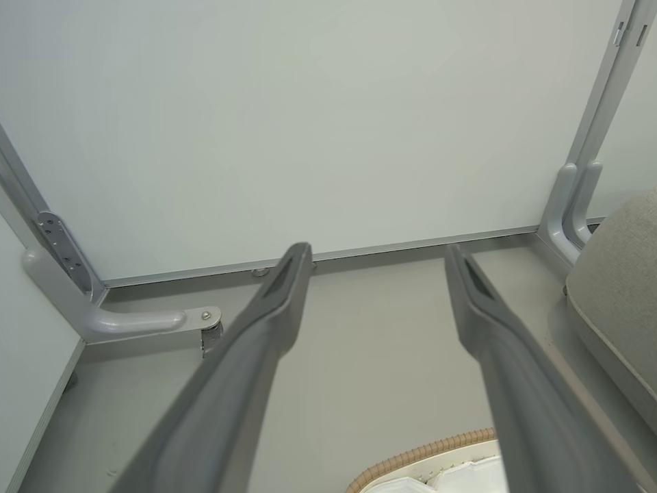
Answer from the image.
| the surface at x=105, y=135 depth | 0.573 meters |
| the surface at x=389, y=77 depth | 0.550 meters |
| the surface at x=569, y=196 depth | 0.738 meters |
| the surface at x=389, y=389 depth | 0.584 meters |
